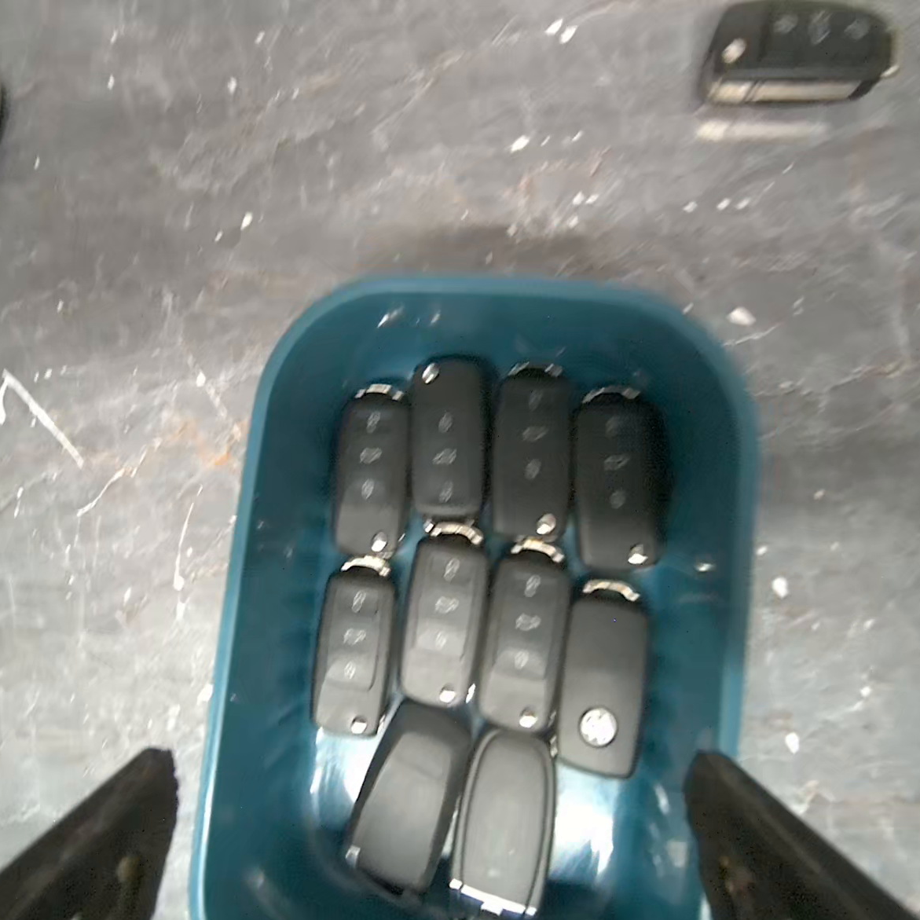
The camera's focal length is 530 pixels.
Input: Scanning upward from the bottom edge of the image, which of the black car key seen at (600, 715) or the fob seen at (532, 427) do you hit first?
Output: the black car key
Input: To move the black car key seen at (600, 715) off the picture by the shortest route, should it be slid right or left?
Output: right
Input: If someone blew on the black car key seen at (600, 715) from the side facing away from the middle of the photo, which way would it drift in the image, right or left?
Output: left
